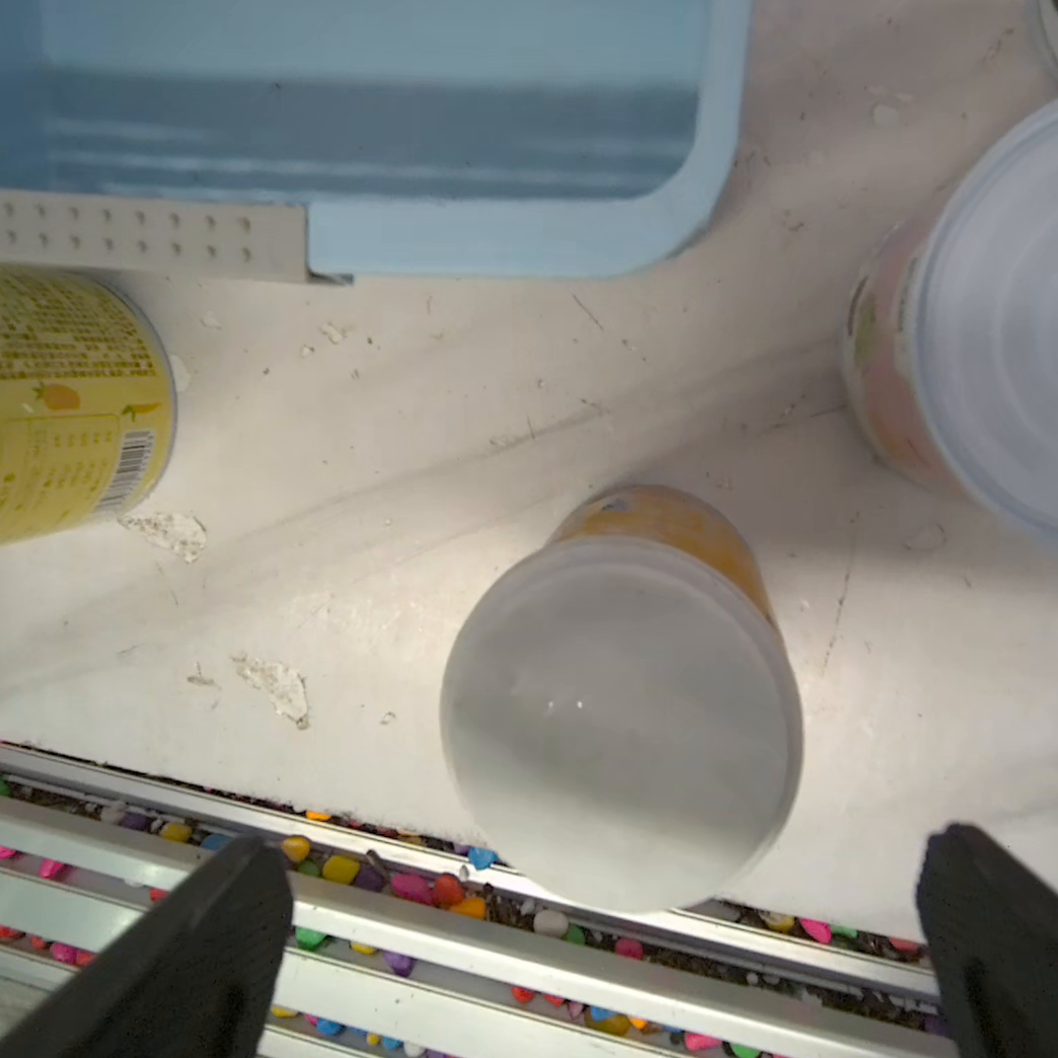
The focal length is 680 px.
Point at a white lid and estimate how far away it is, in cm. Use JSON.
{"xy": [618, 705], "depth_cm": 12.1}
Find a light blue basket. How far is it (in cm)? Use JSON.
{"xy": [436, 76], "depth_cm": 18.4}
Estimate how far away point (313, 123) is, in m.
0.191
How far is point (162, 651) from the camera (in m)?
0.223
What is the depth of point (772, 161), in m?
0.174
